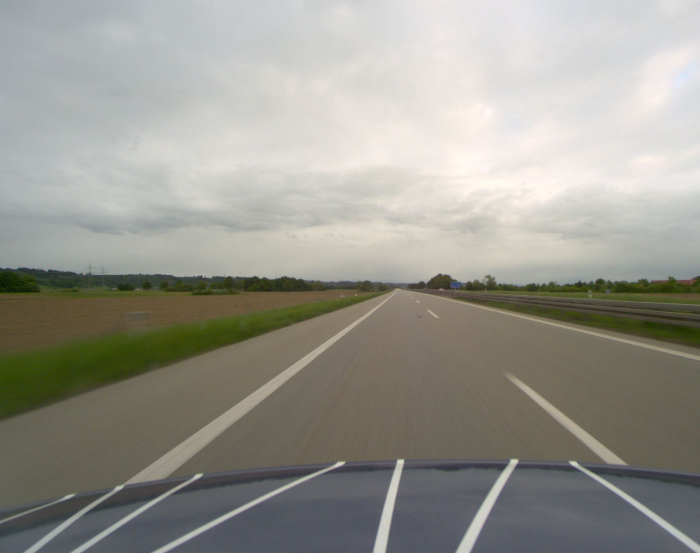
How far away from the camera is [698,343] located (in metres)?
6.95

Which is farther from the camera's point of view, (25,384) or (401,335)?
(401,335)

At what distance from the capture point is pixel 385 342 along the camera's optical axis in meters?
10.2

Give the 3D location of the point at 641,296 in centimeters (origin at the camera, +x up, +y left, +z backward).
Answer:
(-192, -2845, -2878)

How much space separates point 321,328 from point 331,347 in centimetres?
500

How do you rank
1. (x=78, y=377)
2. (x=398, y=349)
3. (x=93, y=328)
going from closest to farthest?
(x=78, y=377)
(x=398, y=349)
(x=93, y=328)

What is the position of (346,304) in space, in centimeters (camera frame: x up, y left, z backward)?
(-265, 10, -3196)

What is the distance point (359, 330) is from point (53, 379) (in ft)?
29.0

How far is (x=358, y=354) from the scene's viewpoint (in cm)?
872

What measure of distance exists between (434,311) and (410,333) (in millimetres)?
10637

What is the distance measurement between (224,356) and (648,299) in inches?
1392

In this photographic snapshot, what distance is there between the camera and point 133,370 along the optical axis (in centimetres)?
756

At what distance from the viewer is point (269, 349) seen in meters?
10.1

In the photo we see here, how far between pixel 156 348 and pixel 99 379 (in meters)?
1.87

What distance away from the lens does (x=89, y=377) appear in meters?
7.09

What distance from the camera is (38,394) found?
5.82 metres

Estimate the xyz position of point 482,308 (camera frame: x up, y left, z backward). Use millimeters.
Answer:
(-2281, -9525, -22615)

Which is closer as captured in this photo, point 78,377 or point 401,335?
point 78,377

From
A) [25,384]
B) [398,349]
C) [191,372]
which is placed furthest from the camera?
[398,349]

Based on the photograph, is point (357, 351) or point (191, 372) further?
point (357, 351)

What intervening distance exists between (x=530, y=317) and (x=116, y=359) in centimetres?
1559

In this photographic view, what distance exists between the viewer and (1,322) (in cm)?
3433

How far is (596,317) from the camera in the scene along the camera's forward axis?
10703mm
